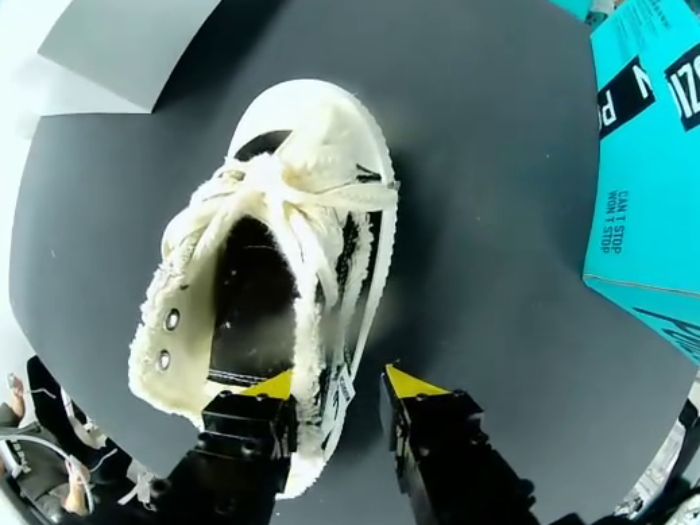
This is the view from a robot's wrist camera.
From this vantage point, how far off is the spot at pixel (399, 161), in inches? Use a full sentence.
The spot at pixel (399, 161) appears at a camera distance of 6.8 in.
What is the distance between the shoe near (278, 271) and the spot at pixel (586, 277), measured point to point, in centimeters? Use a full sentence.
The vector from the shoe near (278, 271) to the spot at pixel (586, 277) has a length of 21.1 cm.
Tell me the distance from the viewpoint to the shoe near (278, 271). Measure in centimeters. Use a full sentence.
From where the picture was taken, the shoe near (278, 271) is about 11.6 cm away.
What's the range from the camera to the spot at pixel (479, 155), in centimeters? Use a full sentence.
Along the camera's viewing axis, the spot at pixel (479, 155) is 16.7 cm out.
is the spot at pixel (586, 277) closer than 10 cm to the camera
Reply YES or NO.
NO.
